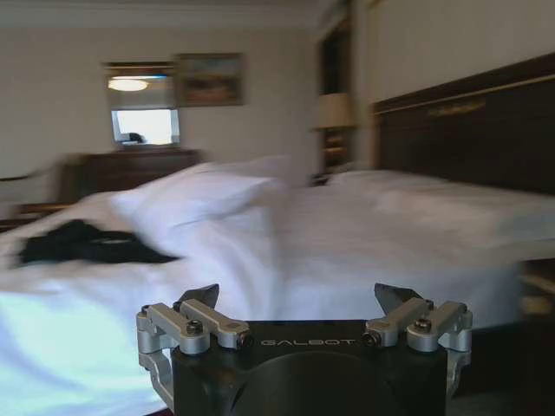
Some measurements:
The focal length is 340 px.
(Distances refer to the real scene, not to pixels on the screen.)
The straight-line distance between point (417, 95) and point (384, 52) is 2.3 ft.
From point (27, 364) to point (244, 44) it is 13.4 ft.
The range from the camera to point (343, 114) is 9.8 ft.
Point (343, 114) lies at a distance from point (331, 108) of about 0.4 ft.
Measured from the camera, point (244, 44) is 13.3 ft away.
Measured from the camera, point (384, 52) is 8.4 ft away.
Between point (331, 108) and point (417, 95), the one closer to the camera is point (417, 95).
